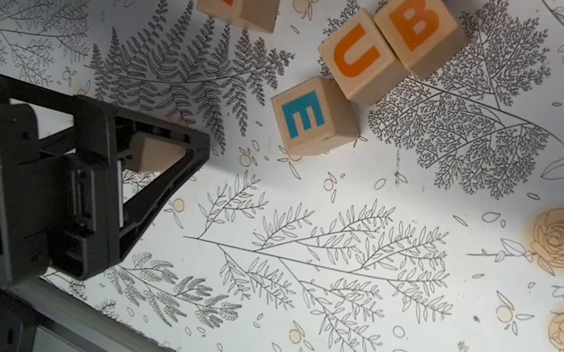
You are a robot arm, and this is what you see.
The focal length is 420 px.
Relative to the camera, the point at (440, 5) sits at a depth of seventeen centimetres.
In this image, the depth of the point at (76, 60) is roughly thirty-four centimetres.
The estimated depth of the point at (225, 123) from the camera is twenty-seven centimetres.
The vector from the point at (420, 314) to the point at (92, 283) has a length of twenty-three centimetres.
